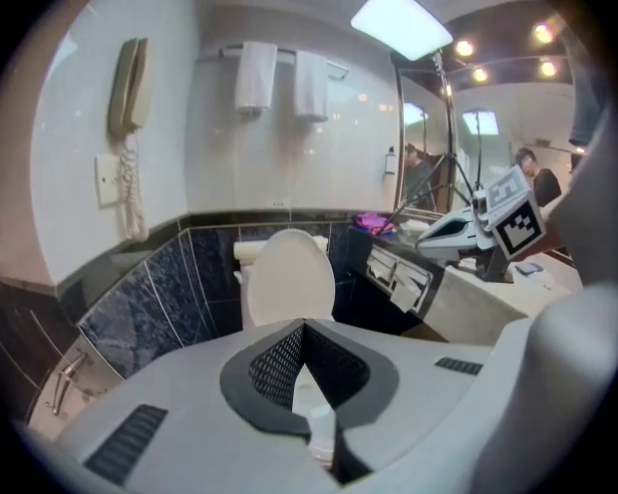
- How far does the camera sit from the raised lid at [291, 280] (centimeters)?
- The depth is 56.5 cm.
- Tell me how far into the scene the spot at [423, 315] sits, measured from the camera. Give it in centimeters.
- I'd estimate 46.9 cm.
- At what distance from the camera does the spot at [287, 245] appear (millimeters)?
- 546 mm.
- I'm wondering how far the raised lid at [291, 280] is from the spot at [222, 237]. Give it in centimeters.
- Roughly 36.9 cm.
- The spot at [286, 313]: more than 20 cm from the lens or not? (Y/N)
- Y.
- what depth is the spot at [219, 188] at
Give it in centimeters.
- 54.6 cm or so.
